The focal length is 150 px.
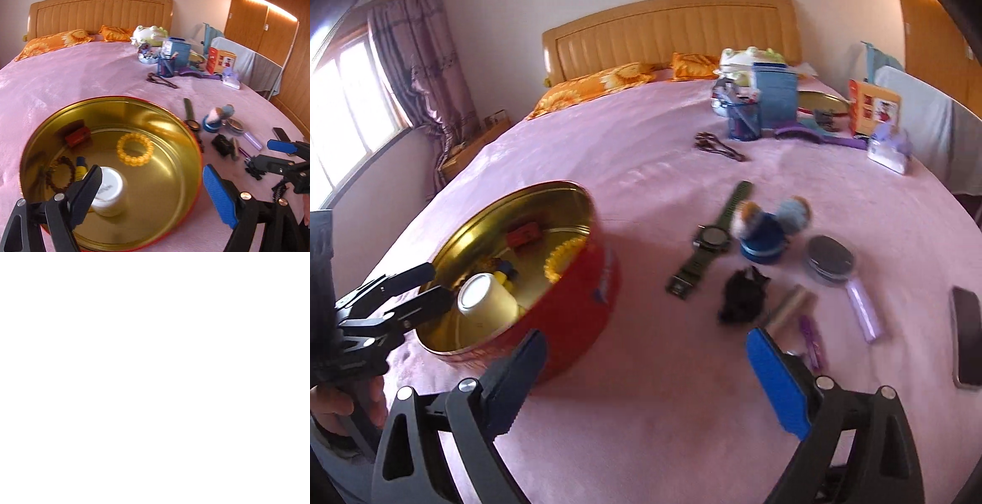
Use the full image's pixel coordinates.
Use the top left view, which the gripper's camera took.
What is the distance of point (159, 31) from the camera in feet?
3.59

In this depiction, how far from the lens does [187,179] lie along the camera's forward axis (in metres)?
0.24

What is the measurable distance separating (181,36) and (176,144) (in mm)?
2049

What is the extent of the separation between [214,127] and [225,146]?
0.262 ft

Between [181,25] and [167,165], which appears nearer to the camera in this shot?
[167,165]

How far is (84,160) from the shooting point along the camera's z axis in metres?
0.23

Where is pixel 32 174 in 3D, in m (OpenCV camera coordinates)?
(-0.185, 0.074, 0.156)

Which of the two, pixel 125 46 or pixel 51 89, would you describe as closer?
pixel 51 89

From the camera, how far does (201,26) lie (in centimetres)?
178.8

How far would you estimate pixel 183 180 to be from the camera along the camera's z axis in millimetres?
246

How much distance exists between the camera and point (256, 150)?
14.02 inches

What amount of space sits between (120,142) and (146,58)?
659 millimetres

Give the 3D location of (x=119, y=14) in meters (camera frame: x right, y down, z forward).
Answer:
(-0.398, -1.290, 1.298)

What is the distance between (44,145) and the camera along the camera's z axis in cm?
20.7

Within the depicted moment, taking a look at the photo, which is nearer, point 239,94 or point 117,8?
point 239,94

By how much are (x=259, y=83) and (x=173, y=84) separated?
1.21 m

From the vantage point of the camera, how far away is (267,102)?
640 mm
